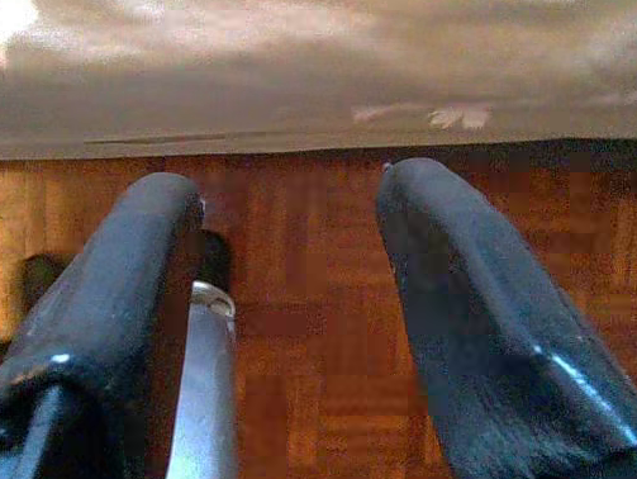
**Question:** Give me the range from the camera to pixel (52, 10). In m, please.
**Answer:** Maybe 0.240 m.

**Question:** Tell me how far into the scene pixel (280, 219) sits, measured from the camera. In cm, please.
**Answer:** Close to 68.8 cm.

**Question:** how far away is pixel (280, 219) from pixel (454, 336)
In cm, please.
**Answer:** Roughly 62.2 cm.

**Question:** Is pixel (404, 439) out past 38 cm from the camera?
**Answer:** Yes.

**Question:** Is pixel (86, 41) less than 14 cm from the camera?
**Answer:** No.

